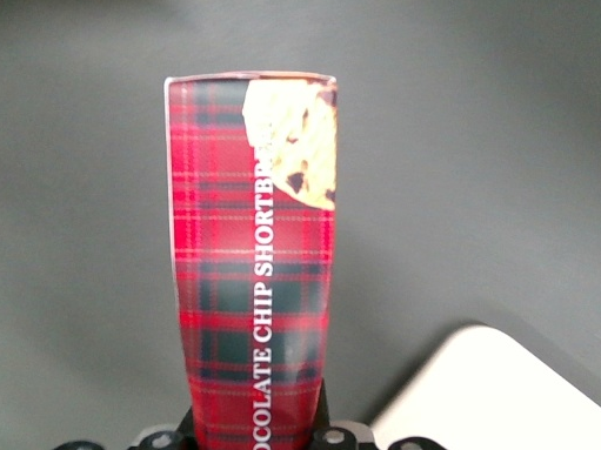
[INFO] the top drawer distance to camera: top drawer not visible
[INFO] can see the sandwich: no
